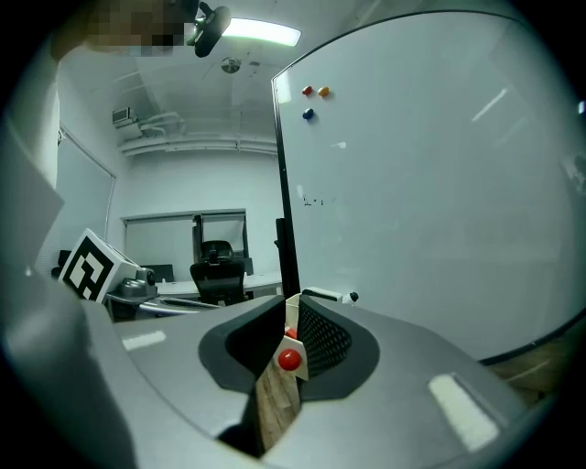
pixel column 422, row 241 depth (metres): 0.15
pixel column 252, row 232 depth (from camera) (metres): 2.17
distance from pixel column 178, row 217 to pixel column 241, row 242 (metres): 1.11
